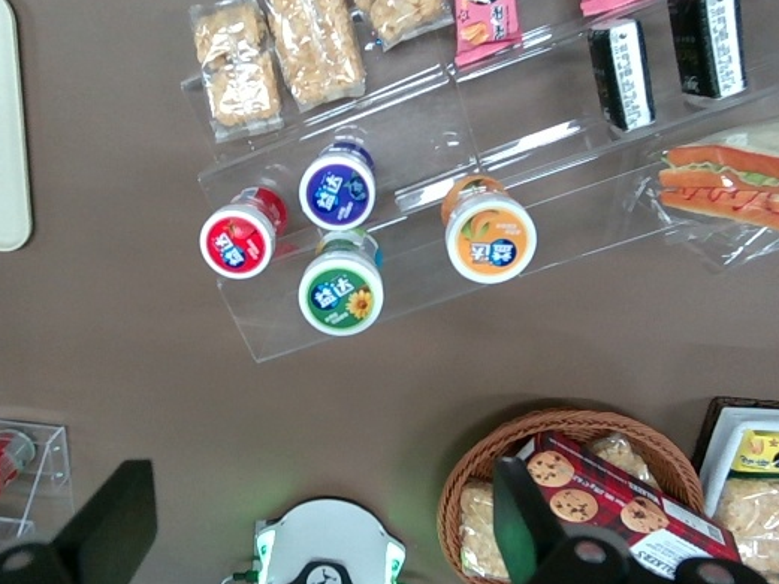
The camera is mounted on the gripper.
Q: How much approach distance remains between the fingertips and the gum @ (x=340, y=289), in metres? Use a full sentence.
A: The forward distance from the fingertips along the tool axis to the gum @ (x=340, y=289) is 0.22 metres.
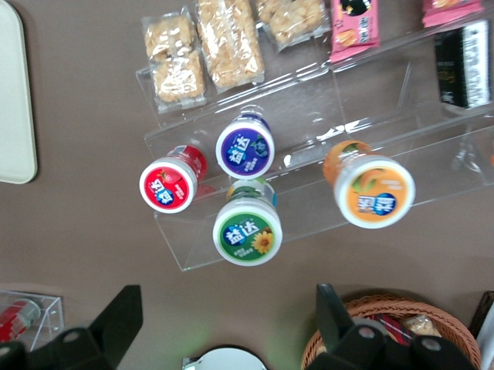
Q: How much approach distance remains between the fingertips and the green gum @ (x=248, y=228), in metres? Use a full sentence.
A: The forward distance from the fingertips along the tool axis to the green gum @ (x=248, y=228) is 0.08 metres.
